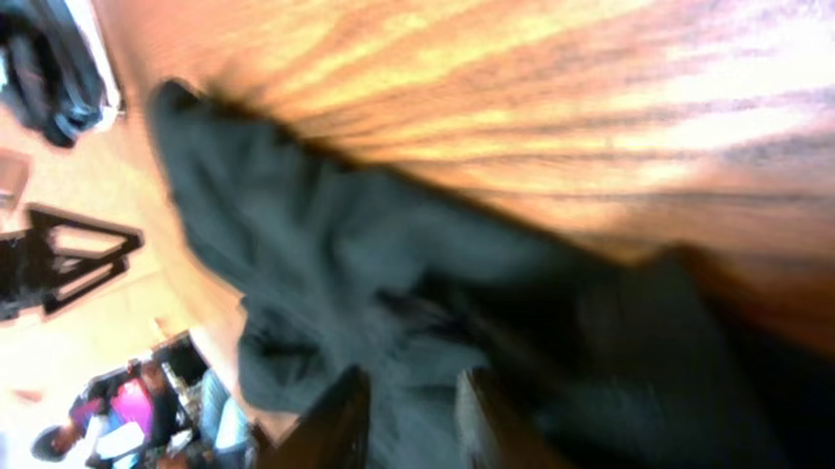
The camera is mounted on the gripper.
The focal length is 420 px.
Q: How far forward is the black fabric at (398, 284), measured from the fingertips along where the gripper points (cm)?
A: 4.7cm.
